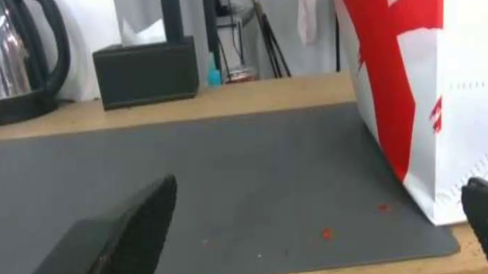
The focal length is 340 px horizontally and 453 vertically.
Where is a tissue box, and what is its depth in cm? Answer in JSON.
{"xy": [156, 72], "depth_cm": 73.9}
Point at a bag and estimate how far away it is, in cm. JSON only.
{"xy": [485, 40], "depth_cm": 26.2}
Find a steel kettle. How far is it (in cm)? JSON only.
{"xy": [13, 87], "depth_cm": 70.8}
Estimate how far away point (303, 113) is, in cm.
60.8
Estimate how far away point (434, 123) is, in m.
0.282
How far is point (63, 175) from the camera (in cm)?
45.4
